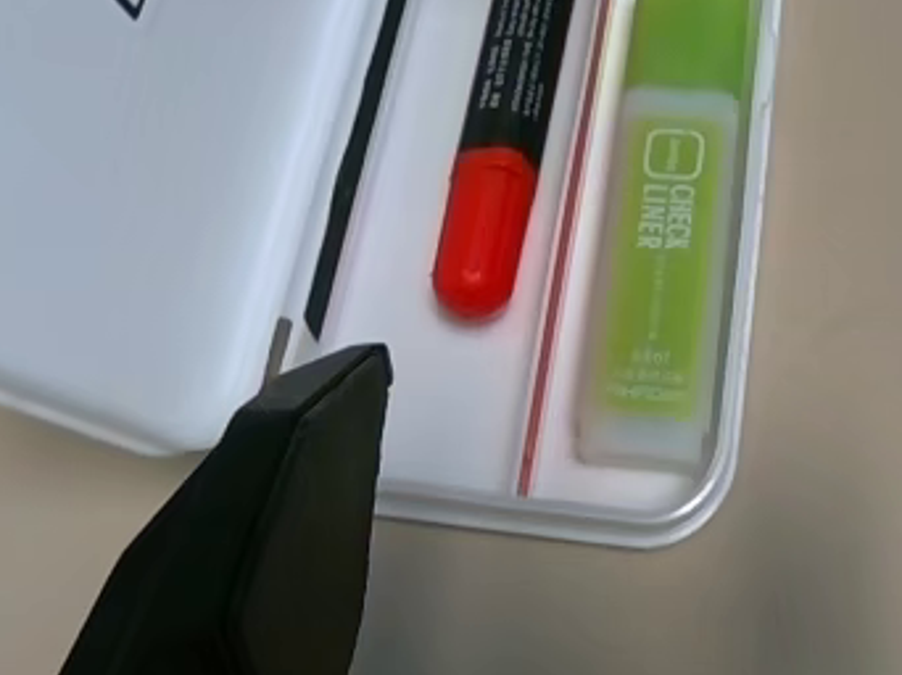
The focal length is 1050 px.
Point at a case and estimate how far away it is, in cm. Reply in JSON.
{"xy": [117, 61], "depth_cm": 17.8}
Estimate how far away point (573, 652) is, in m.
0.184
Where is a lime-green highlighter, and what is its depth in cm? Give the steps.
Position in the image: (668, 246)
Opposite edges: (609, 208), (735, 224)
Size in pixels = √((735 − 609)² + (224 − 208)²) = 127 px
True size ≈ 2.5 cm
Depth = focal length × true size ÷ size in pixels = 1050 × 2.5 ÷ 127 = 20.7 cm
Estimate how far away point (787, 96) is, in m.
0.229
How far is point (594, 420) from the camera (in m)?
0.195
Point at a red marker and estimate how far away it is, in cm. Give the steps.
Position in the image: (491, 193)
Opposite edges: (478, 63), (558, 79)
Size in pixels = √((558 − 478)² + (79 − 63)²) = 82 px
True size ≈ 1.7 cm
Depth = focal length × true size ÷ size in pixels = 1050 × 1.7 ÷ 82 = 21.8 cm
